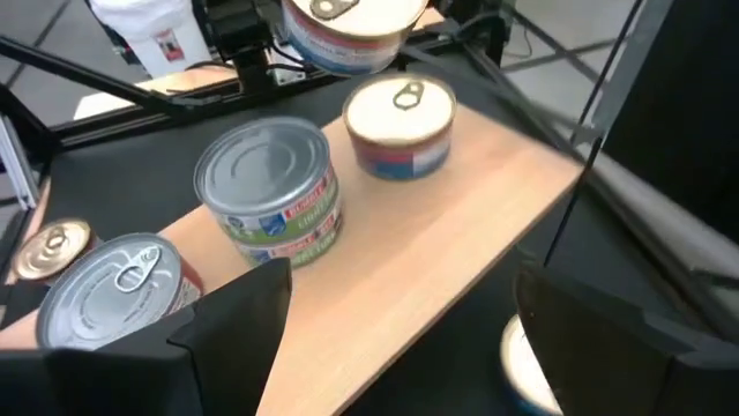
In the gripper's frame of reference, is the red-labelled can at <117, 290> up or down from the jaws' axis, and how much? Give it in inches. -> Down 2.7 in.
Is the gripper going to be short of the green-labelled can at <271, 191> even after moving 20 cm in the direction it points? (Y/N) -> N.
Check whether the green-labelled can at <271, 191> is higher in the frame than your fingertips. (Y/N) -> Y.
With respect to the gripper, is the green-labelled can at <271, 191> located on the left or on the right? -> Left.
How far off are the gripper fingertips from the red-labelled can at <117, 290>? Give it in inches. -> 8.1 in.
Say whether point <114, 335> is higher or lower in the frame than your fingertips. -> Lower.
